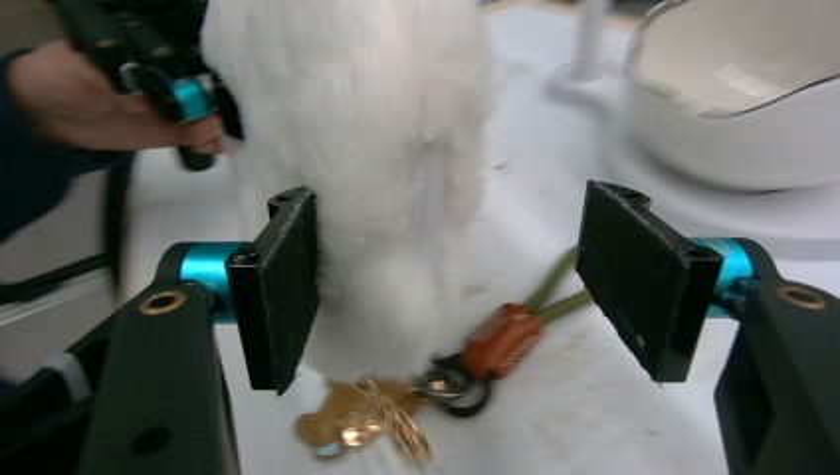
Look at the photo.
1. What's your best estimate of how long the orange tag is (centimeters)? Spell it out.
Four centimetres
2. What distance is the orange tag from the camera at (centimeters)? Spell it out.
Nineteen centimetres
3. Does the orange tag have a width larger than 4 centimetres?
No
